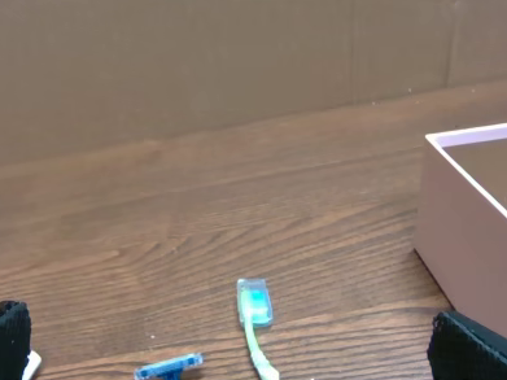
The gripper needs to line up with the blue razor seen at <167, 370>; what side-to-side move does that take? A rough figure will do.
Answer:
Left by 4 centimeters
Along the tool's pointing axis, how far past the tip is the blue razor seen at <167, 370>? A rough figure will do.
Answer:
11 centimeters
